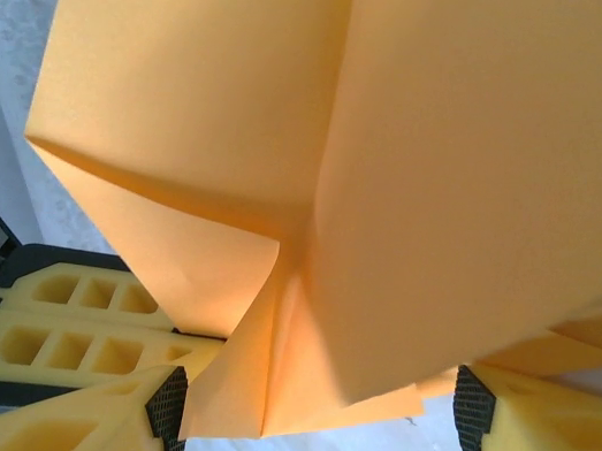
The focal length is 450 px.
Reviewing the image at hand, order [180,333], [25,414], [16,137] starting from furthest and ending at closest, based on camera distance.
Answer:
[16,137] > [180,333] > [25,414]

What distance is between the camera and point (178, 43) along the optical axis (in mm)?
78

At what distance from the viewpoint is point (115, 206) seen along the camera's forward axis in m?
0.092

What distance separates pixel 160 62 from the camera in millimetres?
79

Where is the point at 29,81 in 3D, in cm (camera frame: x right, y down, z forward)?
(-23.2, -12.4, 39.1)

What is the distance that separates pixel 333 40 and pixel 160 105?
1.33 inches

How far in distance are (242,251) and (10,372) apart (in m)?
0.063

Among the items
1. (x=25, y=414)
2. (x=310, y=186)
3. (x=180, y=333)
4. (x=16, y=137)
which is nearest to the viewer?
(x=25, y=414)

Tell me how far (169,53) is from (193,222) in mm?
34

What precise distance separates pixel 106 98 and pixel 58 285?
7.6 centimetres

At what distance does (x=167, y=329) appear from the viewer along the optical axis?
4.92 inches

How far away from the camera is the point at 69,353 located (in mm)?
119

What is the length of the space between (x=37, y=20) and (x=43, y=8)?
0.027m

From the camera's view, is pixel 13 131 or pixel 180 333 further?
pixel 13 131

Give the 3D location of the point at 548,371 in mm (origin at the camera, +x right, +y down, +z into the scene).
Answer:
(46, 27, 82)

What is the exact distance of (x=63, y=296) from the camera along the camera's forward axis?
0.135 metres

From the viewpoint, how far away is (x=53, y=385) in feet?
0.357

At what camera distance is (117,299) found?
131 mm

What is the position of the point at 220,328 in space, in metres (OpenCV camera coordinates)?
(-0.021, 0.027, 0.123)

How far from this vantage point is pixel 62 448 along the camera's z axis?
2.96 inches

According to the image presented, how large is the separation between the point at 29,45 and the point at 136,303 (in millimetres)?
313

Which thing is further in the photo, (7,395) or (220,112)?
(7,395)

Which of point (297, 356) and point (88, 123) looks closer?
point (88, 123)
